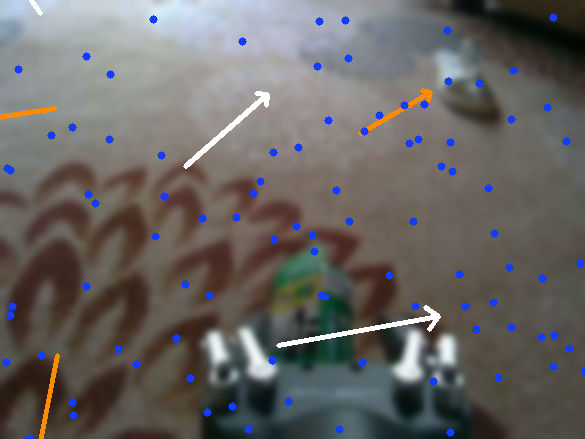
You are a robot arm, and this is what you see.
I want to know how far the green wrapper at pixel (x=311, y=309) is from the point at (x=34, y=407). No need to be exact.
18 cm
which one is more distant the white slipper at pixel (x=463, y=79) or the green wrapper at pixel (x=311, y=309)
the white slipper
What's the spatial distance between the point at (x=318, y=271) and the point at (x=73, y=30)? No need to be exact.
79 cm
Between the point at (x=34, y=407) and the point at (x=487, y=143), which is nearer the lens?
the point at (x=34, y=407)
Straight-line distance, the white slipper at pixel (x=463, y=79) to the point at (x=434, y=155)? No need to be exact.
21 cm
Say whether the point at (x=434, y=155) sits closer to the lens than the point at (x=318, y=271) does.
nope
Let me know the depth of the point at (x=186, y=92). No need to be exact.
55 cm
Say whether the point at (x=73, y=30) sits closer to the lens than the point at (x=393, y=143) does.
nope
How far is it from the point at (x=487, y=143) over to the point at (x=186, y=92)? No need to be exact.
48 cm
